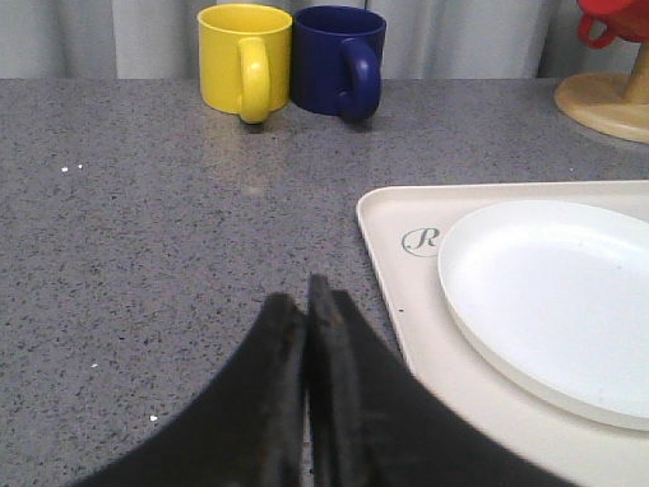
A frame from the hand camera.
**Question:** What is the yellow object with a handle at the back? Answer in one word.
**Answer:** Mug

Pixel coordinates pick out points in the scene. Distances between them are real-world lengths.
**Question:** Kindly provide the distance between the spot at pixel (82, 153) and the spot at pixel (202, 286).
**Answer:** 7.8 in

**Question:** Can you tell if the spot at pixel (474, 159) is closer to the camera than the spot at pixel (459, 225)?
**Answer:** no

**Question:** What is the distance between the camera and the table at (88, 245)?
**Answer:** 16.2 in

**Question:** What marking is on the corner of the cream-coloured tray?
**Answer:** It has a letter R inside an oval outline.

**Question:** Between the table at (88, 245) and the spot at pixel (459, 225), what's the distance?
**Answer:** 9.7 in

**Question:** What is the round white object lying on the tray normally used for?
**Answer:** It is normally used for serving or eating food.

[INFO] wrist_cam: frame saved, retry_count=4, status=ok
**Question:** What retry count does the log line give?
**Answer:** 4 retries

